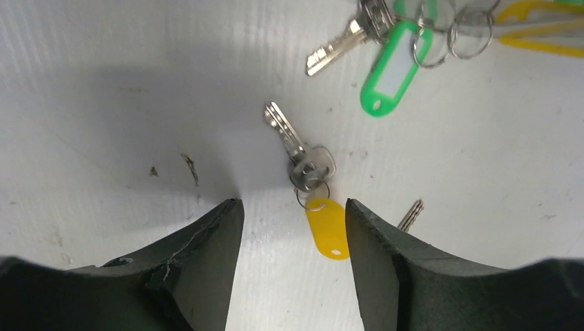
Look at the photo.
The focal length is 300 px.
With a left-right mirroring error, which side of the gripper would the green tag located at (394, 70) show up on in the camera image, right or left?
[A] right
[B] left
[B]
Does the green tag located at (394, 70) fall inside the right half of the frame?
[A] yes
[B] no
[A]
